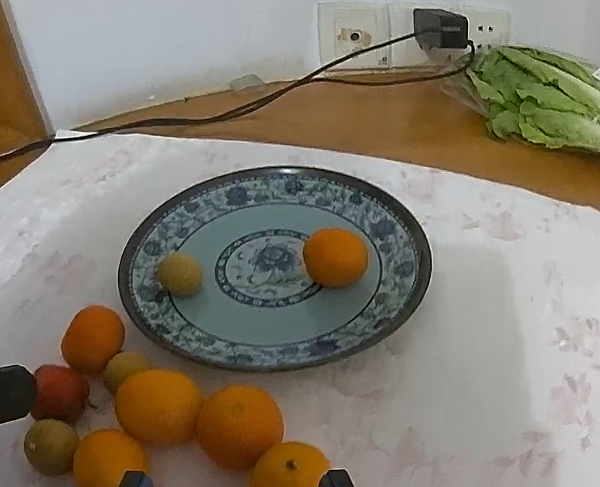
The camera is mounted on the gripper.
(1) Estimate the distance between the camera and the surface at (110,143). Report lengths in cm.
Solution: ~44.9 centimeters
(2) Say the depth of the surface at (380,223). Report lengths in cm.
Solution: ~29.6 centimeters
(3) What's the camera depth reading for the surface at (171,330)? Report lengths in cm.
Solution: ~23.1 centimeters
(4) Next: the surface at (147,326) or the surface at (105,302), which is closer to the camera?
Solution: the surface at (147,326)
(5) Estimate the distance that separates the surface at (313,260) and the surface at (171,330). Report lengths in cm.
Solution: ~8.2 centimeters
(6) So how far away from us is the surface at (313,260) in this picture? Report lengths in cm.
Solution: ~25.0 centimeters
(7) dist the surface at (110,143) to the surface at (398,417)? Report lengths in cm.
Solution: ~38.6 centimeters
